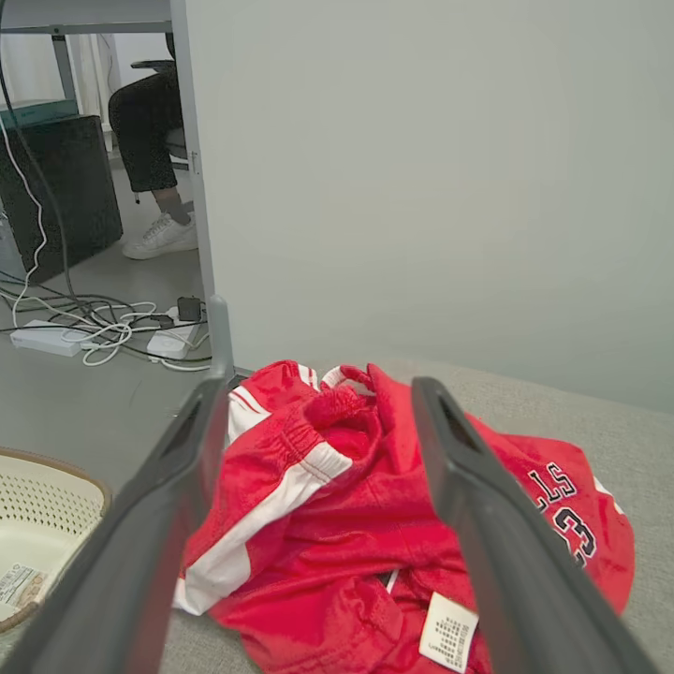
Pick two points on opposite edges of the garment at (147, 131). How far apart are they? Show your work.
Physical size ≈ 37.0 cm
Opposite edges: (141, 80), (154, 189)
Apparent size = sqrt((154 - 141)^2 + (189 - 80)^2) = 110 px
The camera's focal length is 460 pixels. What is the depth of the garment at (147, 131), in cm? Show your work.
Distance = focal length * physical size / apparent size = 460 * 37.0 / 110 = 154.7 cm
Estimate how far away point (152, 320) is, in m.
1.327
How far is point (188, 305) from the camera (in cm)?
132.8
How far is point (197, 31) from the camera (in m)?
0.674
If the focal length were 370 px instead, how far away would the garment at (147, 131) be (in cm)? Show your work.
Distance = focal length * physical size / apparent size = 370 * 37.0 / 110 = 124.5 cm
